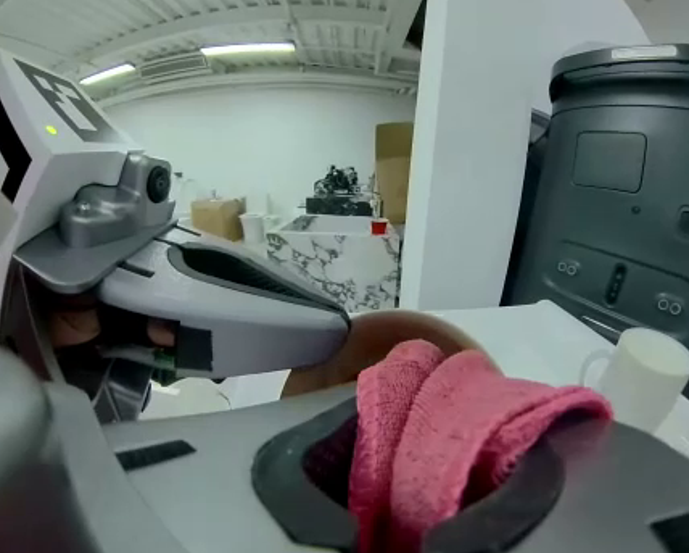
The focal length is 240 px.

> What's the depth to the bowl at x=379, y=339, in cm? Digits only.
14
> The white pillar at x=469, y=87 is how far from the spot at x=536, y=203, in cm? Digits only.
34
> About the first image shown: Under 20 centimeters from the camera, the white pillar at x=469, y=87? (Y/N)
N.
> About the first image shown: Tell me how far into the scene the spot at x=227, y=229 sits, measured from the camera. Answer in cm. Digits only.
366
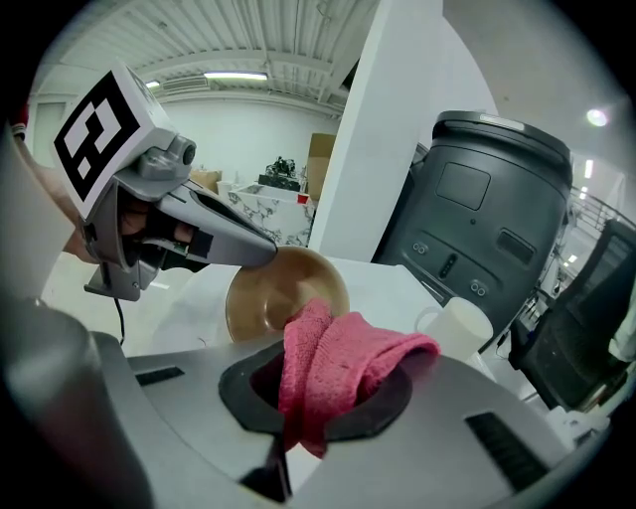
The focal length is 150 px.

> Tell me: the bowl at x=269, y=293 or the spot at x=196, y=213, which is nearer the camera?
spot at x=196, y=213
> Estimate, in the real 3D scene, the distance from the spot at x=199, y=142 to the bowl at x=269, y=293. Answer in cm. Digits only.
482
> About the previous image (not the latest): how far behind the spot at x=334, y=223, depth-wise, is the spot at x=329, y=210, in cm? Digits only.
40
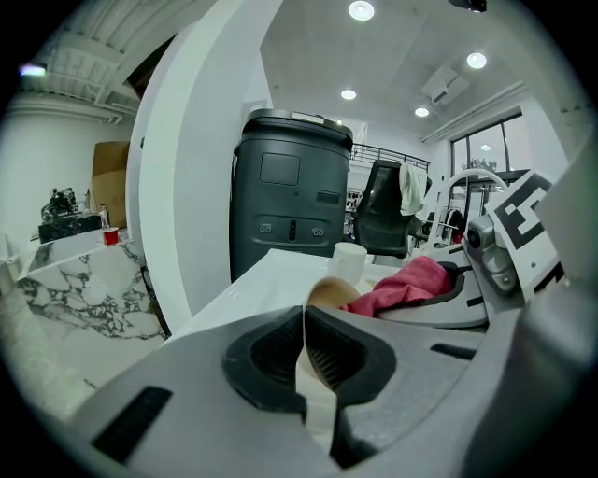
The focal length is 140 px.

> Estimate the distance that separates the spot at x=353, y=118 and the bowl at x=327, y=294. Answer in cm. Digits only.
680
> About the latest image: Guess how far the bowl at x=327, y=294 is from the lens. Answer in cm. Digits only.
15
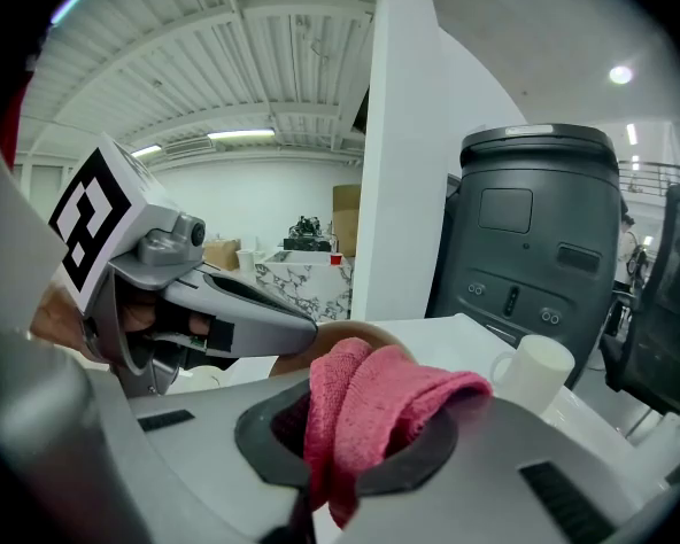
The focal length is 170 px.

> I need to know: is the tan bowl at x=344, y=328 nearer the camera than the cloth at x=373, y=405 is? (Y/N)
N.
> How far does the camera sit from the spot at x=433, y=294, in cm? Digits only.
62
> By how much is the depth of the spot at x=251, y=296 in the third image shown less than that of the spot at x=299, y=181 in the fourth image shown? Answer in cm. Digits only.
344
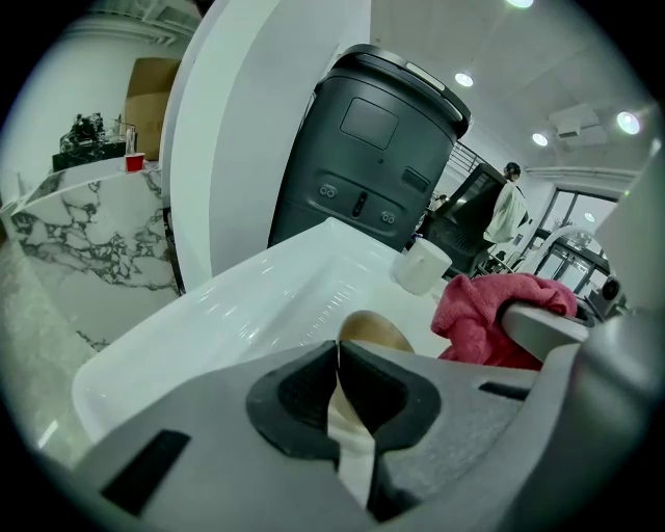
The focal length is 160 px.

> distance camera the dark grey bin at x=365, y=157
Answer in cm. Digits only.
43
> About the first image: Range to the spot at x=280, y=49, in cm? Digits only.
251
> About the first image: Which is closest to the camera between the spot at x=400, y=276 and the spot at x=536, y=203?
spot at x=536, y=203
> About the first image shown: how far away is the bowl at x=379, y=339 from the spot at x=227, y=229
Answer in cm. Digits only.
401
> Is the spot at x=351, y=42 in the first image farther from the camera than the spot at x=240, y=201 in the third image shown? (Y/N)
Y.
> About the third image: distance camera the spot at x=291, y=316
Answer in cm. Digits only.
9
